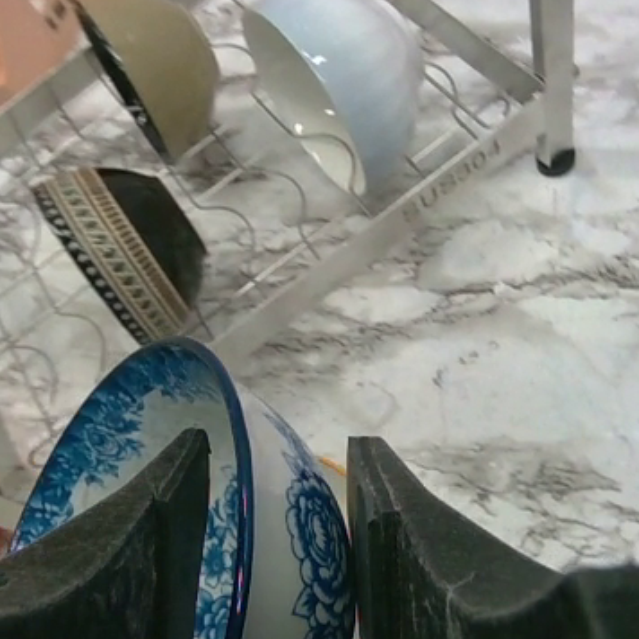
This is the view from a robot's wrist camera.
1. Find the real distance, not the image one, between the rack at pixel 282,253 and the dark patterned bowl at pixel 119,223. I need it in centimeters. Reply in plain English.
The Euclidean distance from the rack at pixel 282,253 to the dark patterned bowl at pixel 119,223 measures 14.2 cm.
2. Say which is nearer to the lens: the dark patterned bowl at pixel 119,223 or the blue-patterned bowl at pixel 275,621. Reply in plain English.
Of the blue-patterned bowl at pixel 275,621 and the dark patterned bowl at pixel 119,223, the one nearer the lens is the blue-patterned bowl.
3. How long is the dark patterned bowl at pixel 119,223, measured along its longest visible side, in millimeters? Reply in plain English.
Measured along its longest side, the dark patterned bowl at pixel 119,223 is about 95 mm.
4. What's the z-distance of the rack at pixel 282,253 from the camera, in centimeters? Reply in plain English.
The rack at pixel 282,253 lies at roughly 47.3 cm from the camera.
